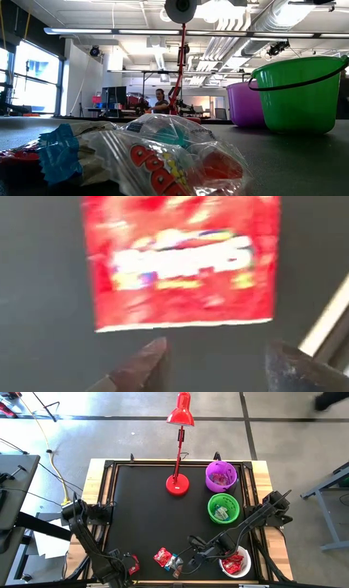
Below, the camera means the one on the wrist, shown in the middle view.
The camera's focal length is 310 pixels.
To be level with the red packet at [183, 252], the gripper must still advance 4.1 centimetres.
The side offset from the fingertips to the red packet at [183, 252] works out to 1.5 centimetres left.
